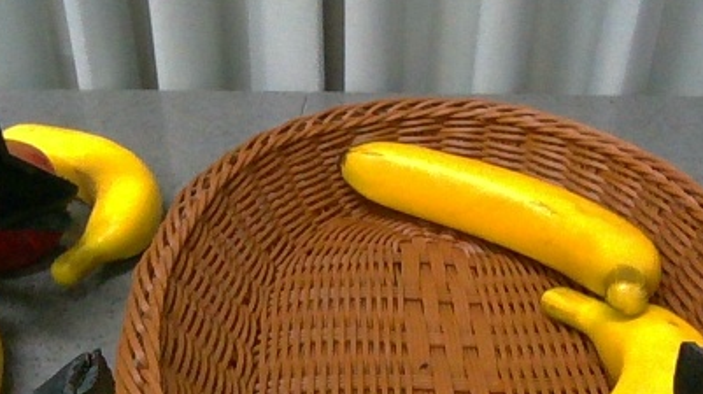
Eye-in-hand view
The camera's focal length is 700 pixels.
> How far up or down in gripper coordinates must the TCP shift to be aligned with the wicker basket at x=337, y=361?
down: 5.7 inches
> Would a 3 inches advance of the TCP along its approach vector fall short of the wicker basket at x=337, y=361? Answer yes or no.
yes
